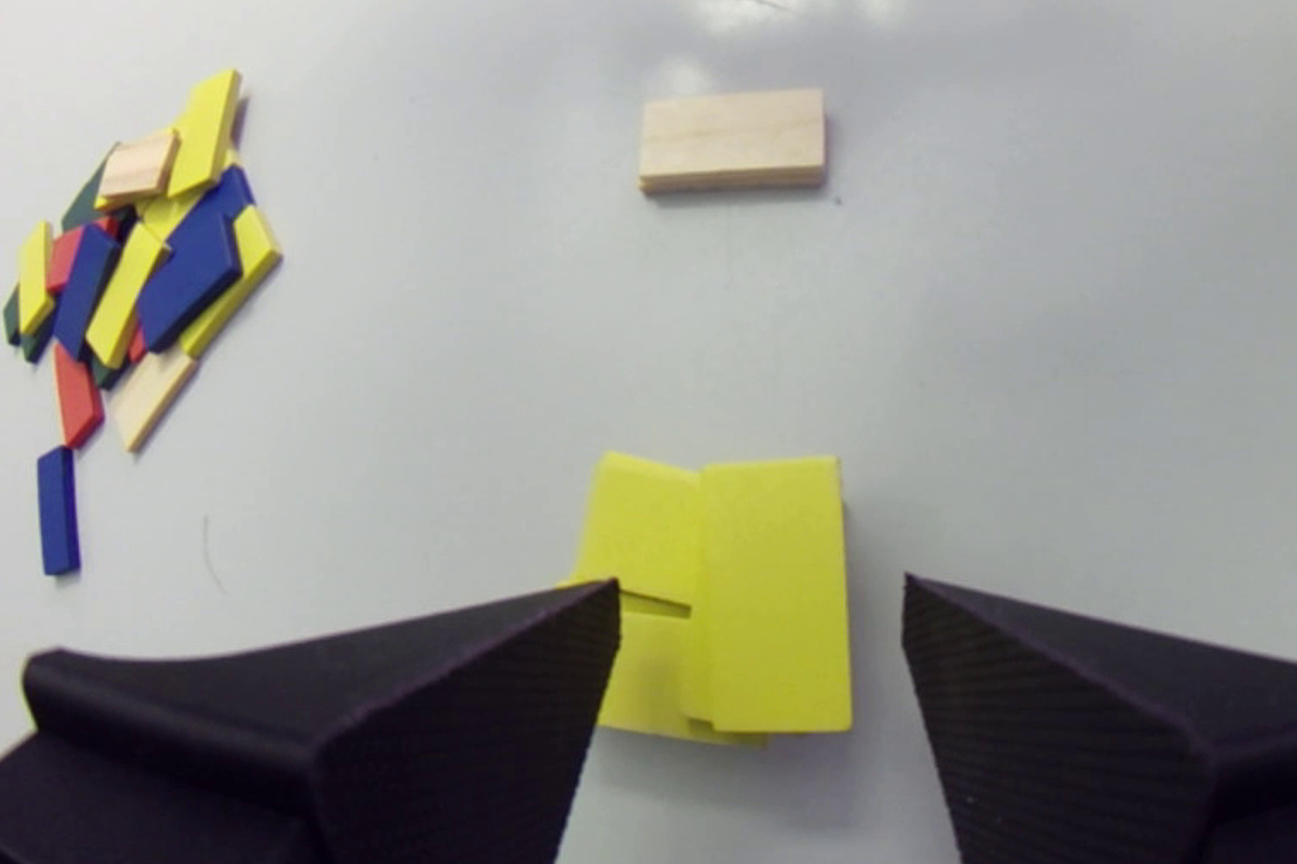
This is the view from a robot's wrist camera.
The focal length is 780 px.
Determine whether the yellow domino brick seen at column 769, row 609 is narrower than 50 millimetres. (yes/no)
yes
